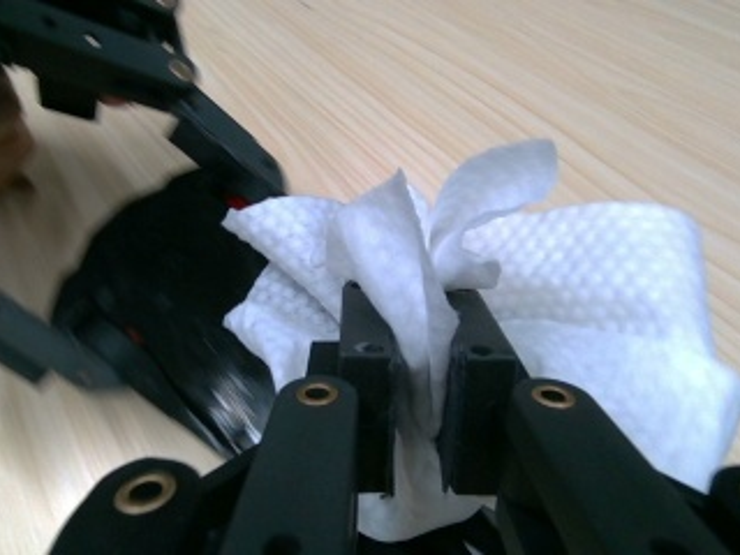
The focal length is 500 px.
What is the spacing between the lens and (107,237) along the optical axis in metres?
0.145

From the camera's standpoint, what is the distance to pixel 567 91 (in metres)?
0.250

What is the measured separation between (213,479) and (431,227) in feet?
0.191

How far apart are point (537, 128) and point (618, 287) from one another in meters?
0.153

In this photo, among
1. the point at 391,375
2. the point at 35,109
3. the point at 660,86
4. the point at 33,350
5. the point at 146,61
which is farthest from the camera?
the point at 660,86

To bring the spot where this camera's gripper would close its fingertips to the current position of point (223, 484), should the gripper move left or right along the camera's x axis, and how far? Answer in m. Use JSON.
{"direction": "left", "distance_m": 0.023}

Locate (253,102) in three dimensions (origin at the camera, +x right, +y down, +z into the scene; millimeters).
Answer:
(-56, -83, 238)

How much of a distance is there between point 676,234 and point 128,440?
14.4 centimetres

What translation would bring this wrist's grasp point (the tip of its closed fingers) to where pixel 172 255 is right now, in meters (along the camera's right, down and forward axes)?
(-0.062, -0.013, 0.029)

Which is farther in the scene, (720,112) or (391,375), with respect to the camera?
(720,112)

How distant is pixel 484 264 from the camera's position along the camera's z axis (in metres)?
0.098

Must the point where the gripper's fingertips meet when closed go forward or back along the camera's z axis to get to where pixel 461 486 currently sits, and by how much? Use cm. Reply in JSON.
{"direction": "back", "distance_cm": 3.8}

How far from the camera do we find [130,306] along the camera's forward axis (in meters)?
0.133

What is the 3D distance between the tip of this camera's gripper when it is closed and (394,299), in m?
0.028

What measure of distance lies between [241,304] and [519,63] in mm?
215

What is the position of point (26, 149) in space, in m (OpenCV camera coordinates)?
(-0.129, -0.048, 0.184)

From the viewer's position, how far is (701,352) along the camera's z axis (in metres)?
0.095

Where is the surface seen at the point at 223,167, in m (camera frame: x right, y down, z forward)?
(-0.046, -0.034, 0.156)

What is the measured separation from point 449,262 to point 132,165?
0.168 m

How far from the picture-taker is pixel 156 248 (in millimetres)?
143

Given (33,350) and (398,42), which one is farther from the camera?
(398,42)

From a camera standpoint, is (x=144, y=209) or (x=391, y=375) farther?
(x=144, y=209)

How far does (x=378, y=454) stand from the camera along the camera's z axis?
2.96 inches

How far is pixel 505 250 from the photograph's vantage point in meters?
0.110

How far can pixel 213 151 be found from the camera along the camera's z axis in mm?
153

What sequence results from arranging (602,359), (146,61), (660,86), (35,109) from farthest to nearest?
(660,86), (35,109), (146,61), (602,359)

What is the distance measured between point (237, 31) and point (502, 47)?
14.8 centimetres
